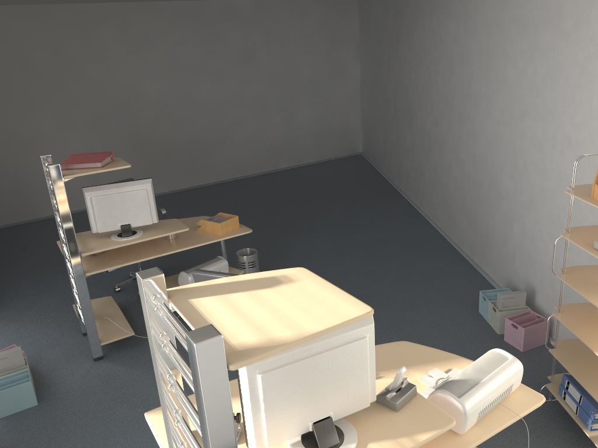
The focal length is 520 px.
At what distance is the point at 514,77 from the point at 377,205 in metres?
3.42

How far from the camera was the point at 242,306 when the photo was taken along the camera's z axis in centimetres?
160

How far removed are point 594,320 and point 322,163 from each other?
7438 mm

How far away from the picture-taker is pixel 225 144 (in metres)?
9.08

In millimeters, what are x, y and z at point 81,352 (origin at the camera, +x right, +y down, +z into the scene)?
(-1756, 1039, 4181)

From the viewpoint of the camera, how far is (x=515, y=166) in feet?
13.8

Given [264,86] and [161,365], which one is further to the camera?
[264,86]

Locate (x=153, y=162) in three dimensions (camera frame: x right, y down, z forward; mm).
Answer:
(-2381, -1011, 8498)

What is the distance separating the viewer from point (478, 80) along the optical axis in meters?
4.74

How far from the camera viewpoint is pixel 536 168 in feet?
12.7

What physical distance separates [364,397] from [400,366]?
0.66 m

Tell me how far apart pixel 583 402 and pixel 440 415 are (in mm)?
1436

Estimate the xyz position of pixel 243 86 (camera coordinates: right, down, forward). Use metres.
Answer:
(-0.97, -2.39, 8.99)

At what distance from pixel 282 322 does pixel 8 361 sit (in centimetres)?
305

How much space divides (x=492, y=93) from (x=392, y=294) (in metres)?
1.97

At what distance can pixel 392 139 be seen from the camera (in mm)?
8116

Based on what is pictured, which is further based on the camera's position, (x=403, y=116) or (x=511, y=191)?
(x=403, y=116)

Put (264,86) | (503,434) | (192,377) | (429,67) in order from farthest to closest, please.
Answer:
(264,86)
(429,67)
(503,434)
(192,377)

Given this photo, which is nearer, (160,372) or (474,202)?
(160,372)

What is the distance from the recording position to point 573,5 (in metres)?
3.25

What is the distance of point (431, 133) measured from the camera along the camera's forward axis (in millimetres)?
6205

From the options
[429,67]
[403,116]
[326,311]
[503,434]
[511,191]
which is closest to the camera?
[326,311]

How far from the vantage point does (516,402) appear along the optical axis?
2.19 meters
